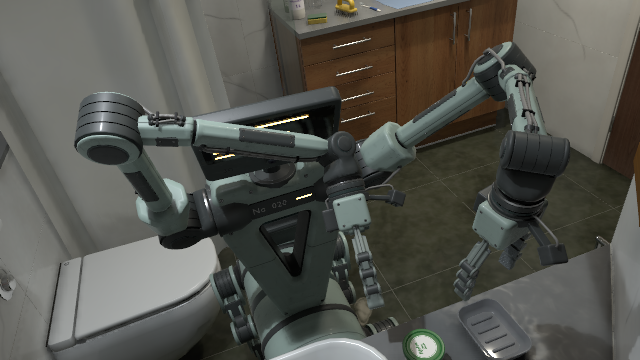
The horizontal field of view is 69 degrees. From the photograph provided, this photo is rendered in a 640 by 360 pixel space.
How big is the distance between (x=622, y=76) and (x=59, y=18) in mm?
2446

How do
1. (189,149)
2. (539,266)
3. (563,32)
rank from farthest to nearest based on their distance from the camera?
(563,32), (539,266), (189,149)

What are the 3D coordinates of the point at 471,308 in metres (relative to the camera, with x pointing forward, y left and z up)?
(0.870, -0.285, -0.242)

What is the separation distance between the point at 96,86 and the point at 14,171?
40.1cm

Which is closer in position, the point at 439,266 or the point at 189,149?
the point at 189,149

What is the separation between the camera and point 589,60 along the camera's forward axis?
242.6 centimetres

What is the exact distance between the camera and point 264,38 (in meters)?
2.62

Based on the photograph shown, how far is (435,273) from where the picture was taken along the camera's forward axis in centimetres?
205.7

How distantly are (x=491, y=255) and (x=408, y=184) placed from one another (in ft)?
2.17

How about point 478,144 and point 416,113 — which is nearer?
point 416,113

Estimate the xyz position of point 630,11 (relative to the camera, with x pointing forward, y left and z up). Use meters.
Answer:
(2.129, -1.430, 0.776)

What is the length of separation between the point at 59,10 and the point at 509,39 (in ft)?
7.36

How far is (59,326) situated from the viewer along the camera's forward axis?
1.49 metres

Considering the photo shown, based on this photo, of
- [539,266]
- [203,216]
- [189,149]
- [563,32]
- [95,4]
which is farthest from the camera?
[563,32]

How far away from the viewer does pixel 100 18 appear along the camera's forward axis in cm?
151.1

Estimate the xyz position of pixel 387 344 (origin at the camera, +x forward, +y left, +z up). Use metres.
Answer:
(0.847, -0.124, -0.301)

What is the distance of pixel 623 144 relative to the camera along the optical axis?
238.8cm

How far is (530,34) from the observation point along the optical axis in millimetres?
2774

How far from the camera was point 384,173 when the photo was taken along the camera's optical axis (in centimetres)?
100.8

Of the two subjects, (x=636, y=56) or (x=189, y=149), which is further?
(x=636, y=56)

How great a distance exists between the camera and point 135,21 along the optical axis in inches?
60.44

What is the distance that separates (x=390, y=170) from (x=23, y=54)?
124.1 cm

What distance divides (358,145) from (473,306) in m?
0.40
